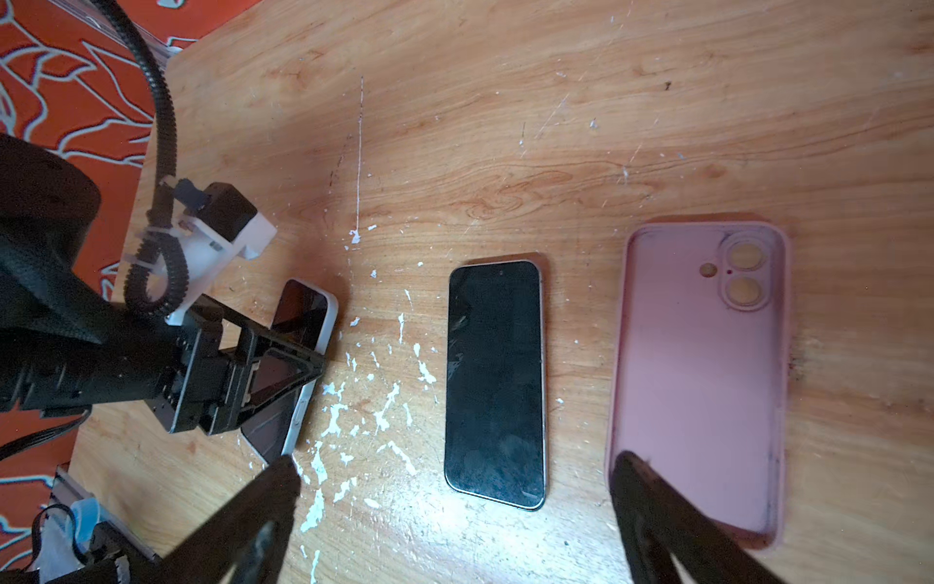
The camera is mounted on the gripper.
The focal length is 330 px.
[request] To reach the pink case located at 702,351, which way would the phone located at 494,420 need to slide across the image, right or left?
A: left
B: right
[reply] B
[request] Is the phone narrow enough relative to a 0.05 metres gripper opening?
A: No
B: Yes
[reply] A
